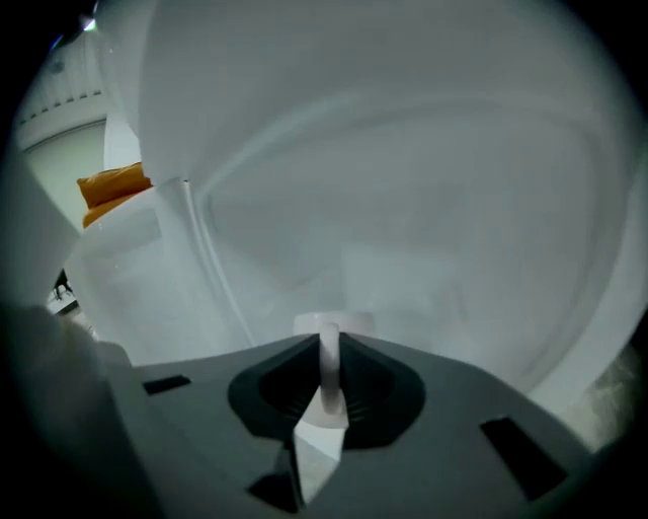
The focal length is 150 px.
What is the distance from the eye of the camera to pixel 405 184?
0.167 metres

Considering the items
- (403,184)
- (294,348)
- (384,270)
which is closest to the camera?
(294,348)

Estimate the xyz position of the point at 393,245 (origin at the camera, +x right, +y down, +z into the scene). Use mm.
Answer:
(83, -16, 190)

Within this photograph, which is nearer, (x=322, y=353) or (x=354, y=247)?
(x=322, y=353)

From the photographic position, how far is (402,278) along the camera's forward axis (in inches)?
7.57

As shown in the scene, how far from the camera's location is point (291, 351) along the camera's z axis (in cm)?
7.6

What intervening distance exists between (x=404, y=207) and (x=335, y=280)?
0.435ft

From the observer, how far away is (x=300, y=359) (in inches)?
3.00

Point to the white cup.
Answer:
[334, 324]

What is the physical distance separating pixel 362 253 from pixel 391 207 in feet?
0.233

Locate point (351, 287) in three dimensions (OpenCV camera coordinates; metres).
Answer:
(0.032, 0.041, 0.214)

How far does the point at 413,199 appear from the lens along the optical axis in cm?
16.8

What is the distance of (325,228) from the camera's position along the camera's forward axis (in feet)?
0.656

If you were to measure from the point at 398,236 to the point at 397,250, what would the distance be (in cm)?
1.9

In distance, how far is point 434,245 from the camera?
168mm

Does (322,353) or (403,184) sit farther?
(403,184)

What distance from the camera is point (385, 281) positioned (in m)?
0.201

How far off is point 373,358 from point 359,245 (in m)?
0.151
